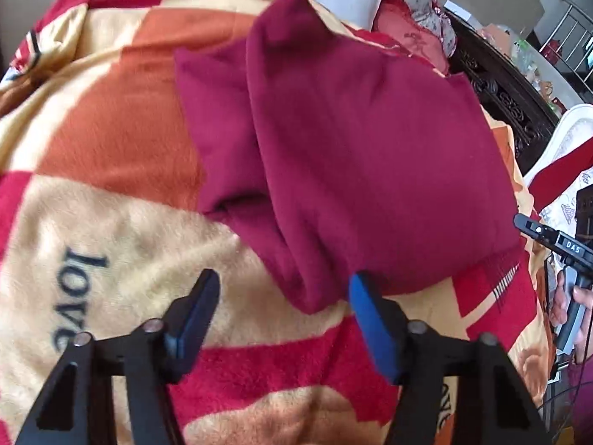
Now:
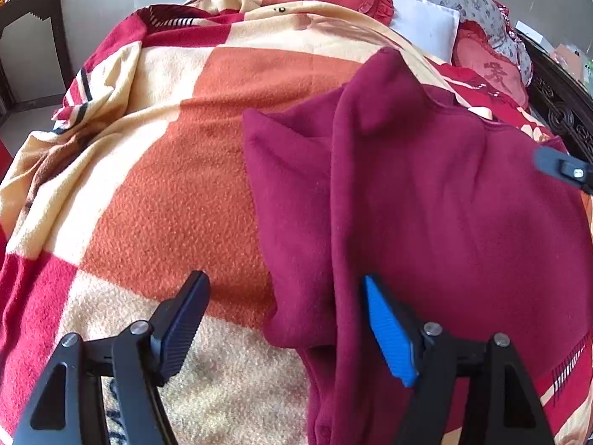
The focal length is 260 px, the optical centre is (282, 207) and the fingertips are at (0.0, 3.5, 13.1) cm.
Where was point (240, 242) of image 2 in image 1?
[173, 140]
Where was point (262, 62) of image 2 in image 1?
[192, 17]
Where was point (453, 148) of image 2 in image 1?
[352, 69]
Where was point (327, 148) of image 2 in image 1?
[244, 70]
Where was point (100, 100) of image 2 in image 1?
[51, 50]
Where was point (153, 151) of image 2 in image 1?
[99, 82]
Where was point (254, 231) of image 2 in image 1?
[185, 132]
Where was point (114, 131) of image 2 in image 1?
[62, 75]
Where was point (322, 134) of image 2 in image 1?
[240, 64]
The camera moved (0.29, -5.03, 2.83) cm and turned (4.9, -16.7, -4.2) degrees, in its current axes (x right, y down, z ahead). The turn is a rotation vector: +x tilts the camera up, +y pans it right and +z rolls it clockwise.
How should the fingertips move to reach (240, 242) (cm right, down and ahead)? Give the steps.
Match in image 1: (173, 140)
Lens distortion: too large to triangulate
Depth by eye: about 13.9 cm
Right of the camera = (x - centre x) * depth / focal length = (240 - 282) * 13.9 / 260 = -2.2 cm
Down from the camera = (y - centre y) * depth / focal length = (242 - 207) * 13.9 / 260 = 1.9 cm
Offset = (right, down, depth) - fingertips = (-2.2, 1.9, 13.9) - (0.0, 3.5, 13.1) = (-2.2, -1.6, 0.8) cm
Would closing now pinch that exact spot? maybe
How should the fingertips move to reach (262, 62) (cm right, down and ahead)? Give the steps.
Match in image 1: (192, 17)
Lens distortion: too large to triangulate
Depth by eye: about 20.8 cm
Right of the camera: about -1.8 cm
Down from the camera: about -13.1 cm
Offset = (right, down, depth) - fingertips = (-1.8, -13.1, 20.8) - (0.0, 3.5, 13.1) = (-1.8, -16.6, 7.7) cm
Would closing now pinch that exact spot? no
